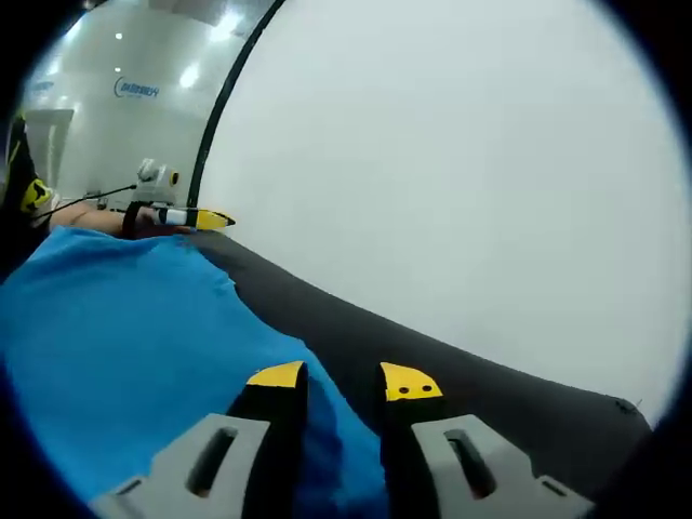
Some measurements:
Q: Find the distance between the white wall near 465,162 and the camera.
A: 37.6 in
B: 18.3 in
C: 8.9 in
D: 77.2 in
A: C
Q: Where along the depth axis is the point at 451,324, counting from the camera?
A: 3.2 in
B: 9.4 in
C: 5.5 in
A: B
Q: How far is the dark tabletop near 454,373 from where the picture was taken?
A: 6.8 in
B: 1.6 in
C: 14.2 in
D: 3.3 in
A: A
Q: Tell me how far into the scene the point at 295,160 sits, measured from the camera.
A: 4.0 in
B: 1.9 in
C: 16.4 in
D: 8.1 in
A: C
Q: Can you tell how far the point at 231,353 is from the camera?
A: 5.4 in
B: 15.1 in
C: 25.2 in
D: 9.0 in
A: A
